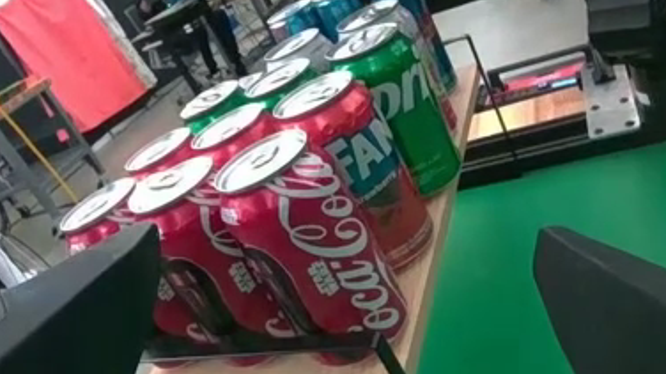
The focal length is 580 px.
Estimate how far the surface at x=149, y=96 lies from the surface at x=46, y=302 in the physical scene.
a) 10.0 metres
b) 5.7 metres
c) 3.3 metres
=> b
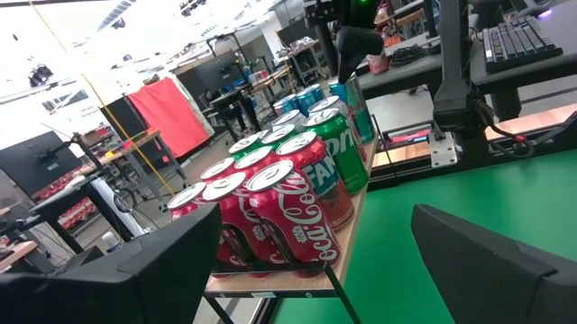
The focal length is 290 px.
Estimate how far the surface at x=559, y=29 lies from the surface at x=363, y=81 in the physical scene.
a) 0.6 metres
b) 0.3 metres
=> a
